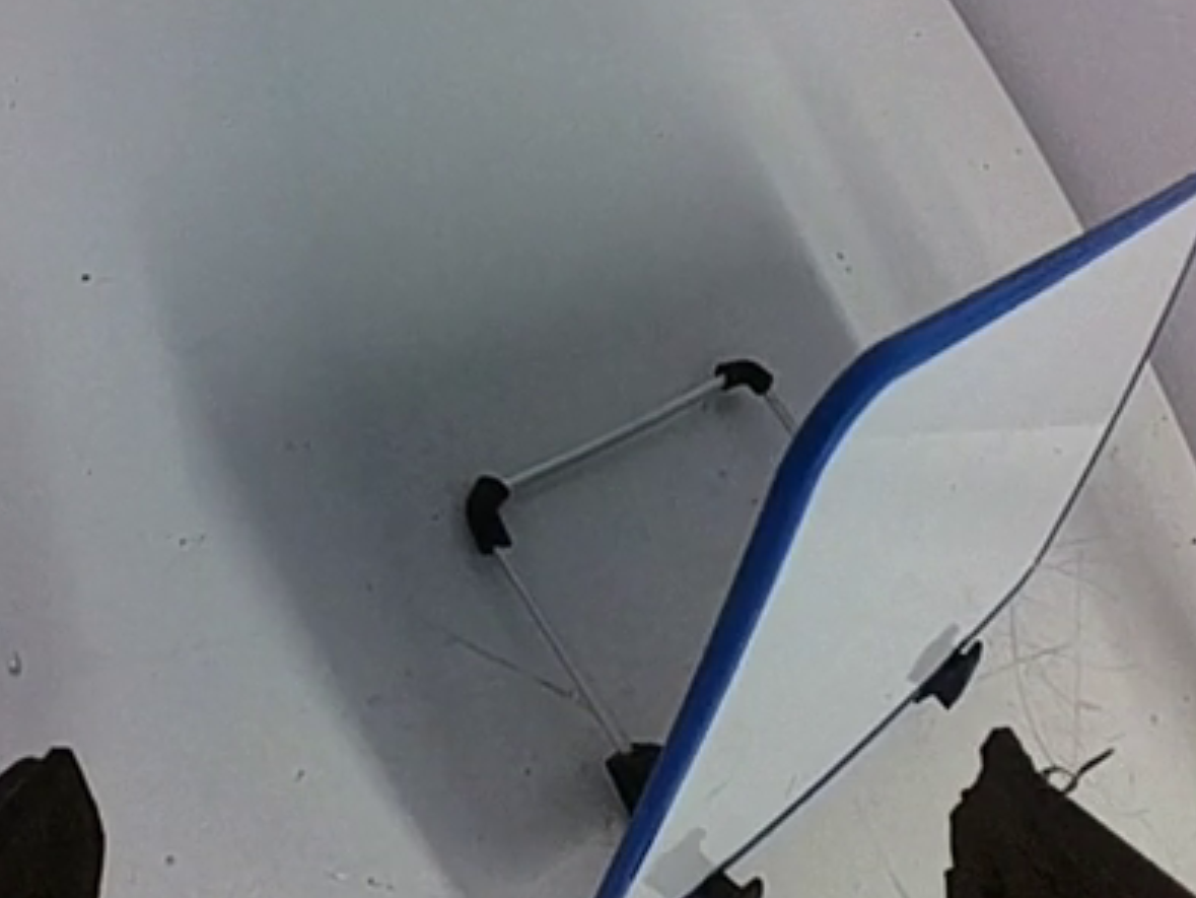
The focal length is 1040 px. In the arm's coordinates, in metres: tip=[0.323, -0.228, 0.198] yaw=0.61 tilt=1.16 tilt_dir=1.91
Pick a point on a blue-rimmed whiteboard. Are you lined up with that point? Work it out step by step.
Blue-rimmed whiteboard: pixel (881, 482)
Going straight down, the gripper lands at: (135, 878)
Gap right in the picture: about 0.085 m
Gap up in the picture: about 0.066 m
Picture right, in the arm's axes = (cos(yaw), sin(yaw)) = (cos(0.61), sin(0.61)) = (0.820, 0.573)
Picture up, in the arm's axes = (-sin(yaw), cos(yaw)) = (-0.573, 0.820)
Move = gap right * picture right + gap up * picture up = 0.085 * (0.820, 0.573) + 0.066 * (-0.573, 0.820) = (0.032, 0.103) m
Goal = tip + move = (0.323, -0.228) + (0.032, 0.103) = (0.355, -0.125) m
Length of the move = sqrt(0.032^2 + 0.103^2) = 0.108 m
Lined up (within 0.02 m)? 0.108 >= 0.02, so no
